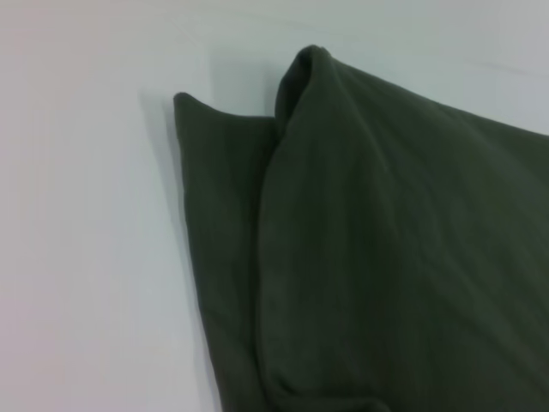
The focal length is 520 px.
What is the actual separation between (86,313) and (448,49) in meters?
0.31

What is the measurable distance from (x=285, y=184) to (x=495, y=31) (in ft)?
0.93

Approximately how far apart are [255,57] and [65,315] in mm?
181

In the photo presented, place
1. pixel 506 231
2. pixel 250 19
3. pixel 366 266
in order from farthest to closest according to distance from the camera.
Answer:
pixel 250 19, pixel 506 231, pixel 366 266

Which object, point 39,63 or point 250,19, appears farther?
point 250,19

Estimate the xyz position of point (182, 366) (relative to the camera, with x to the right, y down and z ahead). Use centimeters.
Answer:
(-3.3, 6.1, 20.3)

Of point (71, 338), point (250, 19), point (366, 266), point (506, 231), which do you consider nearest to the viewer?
point (71, 338)

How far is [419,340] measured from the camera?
21.2 cm

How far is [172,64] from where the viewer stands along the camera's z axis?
0.917ft

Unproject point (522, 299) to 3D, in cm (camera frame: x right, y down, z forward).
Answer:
(11.8, 4.2, 24.4)

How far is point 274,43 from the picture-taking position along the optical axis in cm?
31.8

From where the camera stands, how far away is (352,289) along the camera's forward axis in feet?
0.71

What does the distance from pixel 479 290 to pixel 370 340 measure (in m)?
0.06

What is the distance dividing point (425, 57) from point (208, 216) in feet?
0.72

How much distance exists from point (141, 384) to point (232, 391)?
0.03 m

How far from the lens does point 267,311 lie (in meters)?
0.21

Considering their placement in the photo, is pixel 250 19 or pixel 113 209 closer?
pixel 113 209

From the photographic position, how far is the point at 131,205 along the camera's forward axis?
229mm

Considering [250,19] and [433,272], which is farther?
[250,19]

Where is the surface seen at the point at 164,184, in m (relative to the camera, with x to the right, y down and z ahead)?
(-0.048, -0.012, 0.241)

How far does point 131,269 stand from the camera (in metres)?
0.21

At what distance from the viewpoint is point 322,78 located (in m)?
0.26

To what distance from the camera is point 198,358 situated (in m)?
0.21
